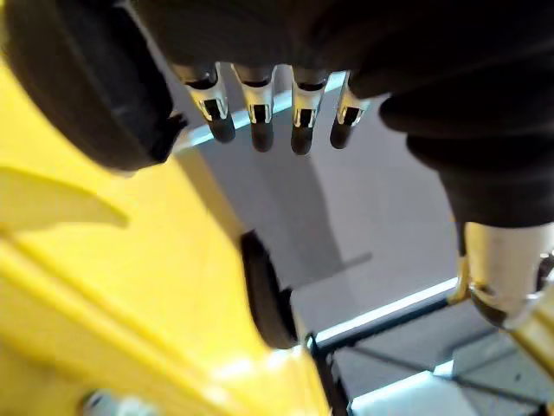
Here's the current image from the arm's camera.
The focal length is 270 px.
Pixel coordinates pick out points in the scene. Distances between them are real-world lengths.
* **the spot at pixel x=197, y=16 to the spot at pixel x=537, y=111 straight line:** 104 millimeters
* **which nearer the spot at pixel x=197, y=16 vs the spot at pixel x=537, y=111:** the spot at pixel x=537, y=111
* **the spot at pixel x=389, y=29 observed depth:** 52 millimeters
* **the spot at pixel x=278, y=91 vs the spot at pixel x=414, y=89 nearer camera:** the spot at pixel x=414, y=89
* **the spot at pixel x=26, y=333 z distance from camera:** 137 millimeters
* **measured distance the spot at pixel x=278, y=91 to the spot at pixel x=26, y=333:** 786 millimeters
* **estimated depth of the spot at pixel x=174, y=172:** 361 millimeters
